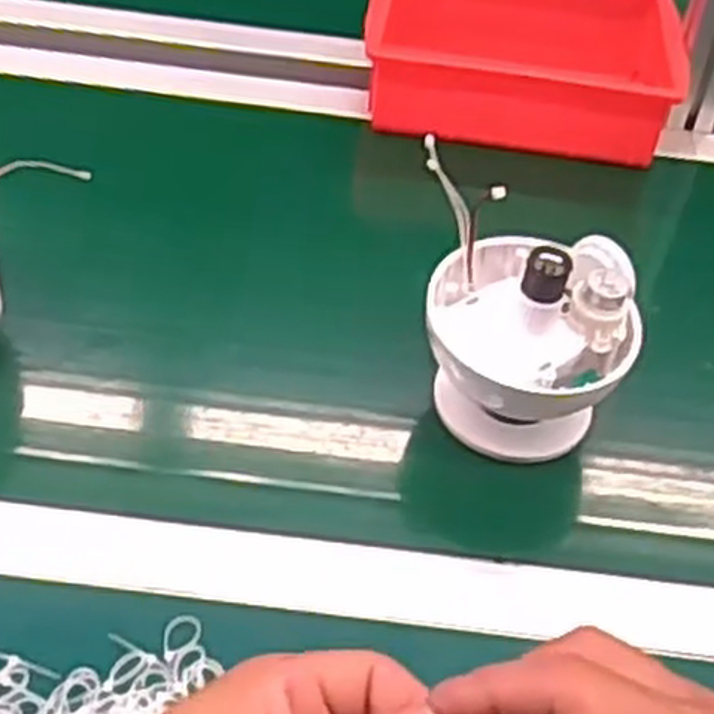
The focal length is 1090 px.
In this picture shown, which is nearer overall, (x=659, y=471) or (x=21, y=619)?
(x=21, y=619)

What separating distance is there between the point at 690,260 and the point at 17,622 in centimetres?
166.3

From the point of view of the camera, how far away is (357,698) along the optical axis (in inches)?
15.06

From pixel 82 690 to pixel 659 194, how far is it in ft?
2.065

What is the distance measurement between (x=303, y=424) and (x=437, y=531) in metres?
0.121

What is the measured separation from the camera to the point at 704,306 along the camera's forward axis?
6.582 ft

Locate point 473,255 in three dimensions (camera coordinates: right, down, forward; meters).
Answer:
(0.067, -0.058, 0.626)

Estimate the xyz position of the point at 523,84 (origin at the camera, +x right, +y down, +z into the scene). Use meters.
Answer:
(0.123, -0.202, 0.798)

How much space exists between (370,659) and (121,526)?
0.796ft

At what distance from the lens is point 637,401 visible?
6.857 feet

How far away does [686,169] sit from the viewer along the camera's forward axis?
0.905 meters

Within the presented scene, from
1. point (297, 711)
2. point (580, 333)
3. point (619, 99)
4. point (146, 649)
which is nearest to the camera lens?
point (297, 711)

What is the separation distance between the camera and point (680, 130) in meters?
0.863

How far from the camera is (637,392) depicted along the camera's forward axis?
2086mm

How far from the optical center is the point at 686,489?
0.609 m

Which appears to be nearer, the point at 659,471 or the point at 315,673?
the point at 315,673

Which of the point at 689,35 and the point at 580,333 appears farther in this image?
the point at 689,35

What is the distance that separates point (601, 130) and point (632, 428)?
1357 millimetres

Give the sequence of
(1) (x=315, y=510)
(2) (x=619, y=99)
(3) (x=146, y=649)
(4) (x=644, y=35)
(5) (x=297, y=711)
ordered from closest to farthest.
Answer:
(5) (x=297, y=711) < (3) (x=146, y=649) < (1) (x=315, y=510) < (2) (x=619, y=99) < (4) (x=644, y=35)

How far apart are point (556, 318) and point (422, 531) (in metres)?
0.176

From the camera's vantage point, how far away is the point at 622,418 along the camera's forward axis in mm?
2081

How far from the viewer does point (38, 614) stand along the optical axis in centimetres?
53.8

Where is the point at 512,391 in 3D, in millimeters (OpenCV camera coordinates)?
(81, 18, 571)
